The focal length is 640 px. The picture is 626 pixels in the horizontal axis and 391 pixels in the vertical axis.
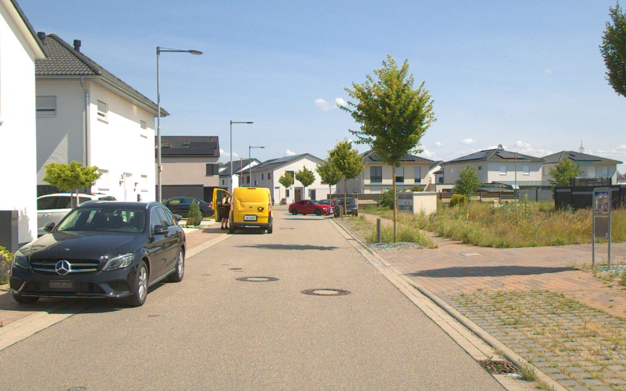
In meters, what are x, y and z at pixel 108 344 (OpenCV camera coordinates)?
(-2.15, 1.49, 6.75)

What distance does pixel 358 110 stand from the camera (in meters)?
21.0

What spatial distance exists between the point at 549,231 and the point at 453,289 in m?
11.3

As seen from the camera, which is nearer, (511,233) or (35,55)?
(35,55)

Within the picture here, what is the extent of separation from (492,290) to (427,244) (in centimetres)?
991

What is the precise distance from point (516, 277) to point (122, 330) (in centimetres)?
758

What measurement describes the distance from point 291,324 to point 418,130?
527 inches

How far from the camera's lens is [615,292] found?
9767 mm

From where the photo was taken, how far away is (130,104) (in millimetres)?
30491

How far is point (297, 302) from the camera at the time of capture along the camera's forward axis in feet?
32.0

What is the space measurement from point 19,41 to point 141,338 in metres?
14.0

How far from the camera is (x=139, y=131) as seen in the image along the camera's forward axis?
3203cm

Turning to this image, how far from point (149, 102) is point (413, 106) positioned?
603 inches

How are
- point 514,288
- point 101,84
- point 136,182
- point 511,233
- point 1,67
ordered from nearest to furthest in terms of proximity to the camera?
point 514,288, point 1,67, point 511,233, point 101,84, point 136,182

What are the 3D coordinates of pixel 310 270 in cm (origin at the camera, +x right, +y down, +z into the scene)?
(-6, 161, 1443)

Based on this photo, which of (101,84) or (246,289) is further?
(101,84)

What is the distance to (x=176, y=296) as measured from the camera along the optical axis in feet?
33.3

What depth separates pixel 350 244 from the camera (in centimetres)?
2301

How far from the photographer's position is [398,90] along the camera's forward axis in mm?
20429

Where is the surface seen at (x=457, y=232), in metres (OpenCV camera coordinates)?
(5.17, 1.26, 22.94)

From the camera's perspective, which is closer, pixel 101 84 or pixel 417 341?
pixel 417 341

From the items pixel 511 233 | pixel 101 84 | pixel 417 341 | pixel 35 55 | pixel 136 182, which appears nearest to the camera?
pixel 417 341

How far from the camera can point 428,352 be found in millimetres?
6557
